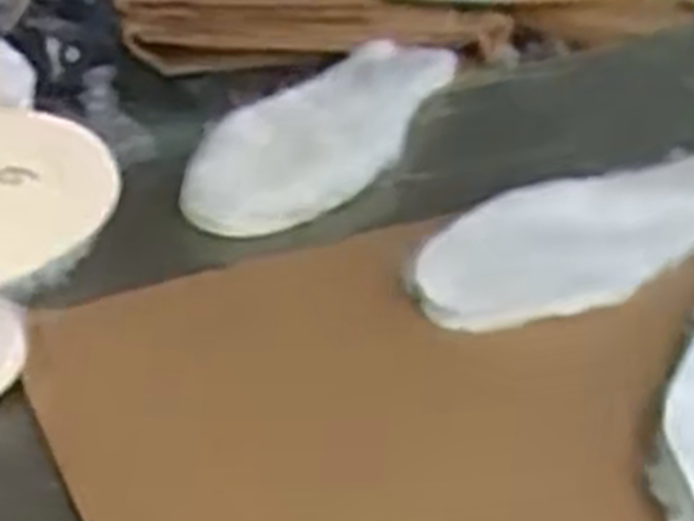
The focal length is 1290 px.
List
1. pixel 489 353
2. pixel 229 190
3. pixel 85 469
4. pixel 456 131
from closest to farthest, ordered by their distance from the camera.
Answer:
1. pixel 85 469
2. pixel 489 353
3. pixel 229 190
4. pixel 456 131

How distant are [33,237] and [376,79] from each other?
0.932 ft

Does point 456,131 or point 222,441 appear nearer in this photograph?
point 222,441

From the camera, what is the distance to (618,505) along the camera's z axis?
0.56 m

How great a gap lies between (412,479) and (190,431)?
9.9 centimetres

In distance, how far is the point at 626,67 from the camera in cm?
90.3

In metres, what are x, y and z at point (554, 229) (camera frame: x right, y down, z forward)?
(0.109, -0.016, 0.695)

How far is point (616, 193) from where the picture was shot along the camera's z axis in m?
0.73

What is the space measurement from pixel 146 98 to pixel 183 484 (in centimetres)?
37.5

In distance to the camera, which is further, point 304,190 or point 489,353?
point 304,190

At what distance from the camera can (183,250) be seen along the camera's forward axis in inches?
27.90

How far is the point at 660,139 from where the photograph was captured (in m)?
0.85

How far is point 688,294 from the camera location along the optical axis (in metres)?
0.68

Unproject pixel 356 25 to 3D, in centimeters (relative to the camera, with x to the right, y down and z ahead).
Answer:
(0.6, -16.3, 90.3)

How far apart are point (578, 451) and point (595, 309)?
11.2cm

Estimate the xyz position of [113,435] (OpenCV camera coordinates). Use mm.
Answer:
(-104, 78, 565)

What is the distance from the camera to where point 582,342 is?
0.64 meters

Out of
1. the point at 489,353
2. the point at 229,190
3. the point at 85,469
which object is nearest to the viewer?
the point at 85,469

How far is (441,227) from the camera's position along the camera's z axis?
2.352 ft

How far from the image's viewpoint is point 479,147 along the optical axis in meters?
0.81

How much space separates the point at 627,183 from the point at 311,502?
0.30 m

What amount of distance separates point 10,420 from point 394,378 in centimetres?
18.0

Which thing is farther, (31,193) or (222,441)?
(31,193)
